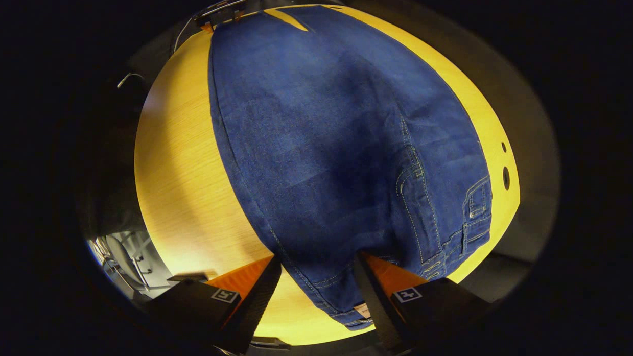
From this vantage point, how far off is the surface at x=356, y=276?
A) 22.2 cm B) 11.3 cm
B
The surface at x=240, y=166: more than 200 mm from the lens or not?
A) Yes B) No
B
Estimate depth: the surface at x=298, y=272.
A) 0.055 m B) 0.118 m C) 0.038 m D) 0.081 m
B
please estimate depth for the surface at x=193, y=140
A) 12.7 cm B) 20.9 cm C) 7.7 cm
A
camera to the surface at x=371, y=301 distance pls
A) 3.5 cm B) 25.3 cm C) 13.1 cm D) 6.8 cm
D
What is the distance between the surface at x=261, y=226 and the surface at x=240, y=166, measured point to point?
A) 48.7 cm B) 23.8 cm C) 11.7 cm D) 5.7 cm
D
